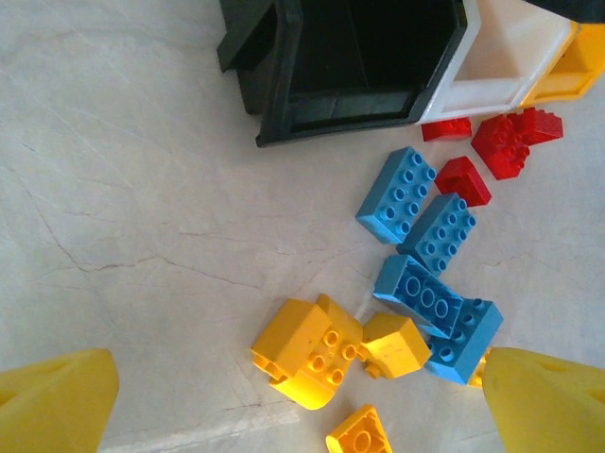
Prompt: Taking the white plastic bin seen at [520, 38] as the reference point, is the yellow lego seen at [360, 434] to the right or to the left in the picture?
Response: left

Prompt: Would the blue lego seen at [389, 209] be close enough for the gripper if its fingertips can move just 400 millimetres? True or false?
Response: True.

Prompt: Straight-line distance from the fingertips of the gripper to the black rectangular plastic bin seen at [326, 66]: at most 160 millimetres? True or false?
Response: False.

Prompt: Up or down: where is the white plastic bin seen at [520, 38] in the image relative to the yellow lego seen at [360, 434]?
Response: up

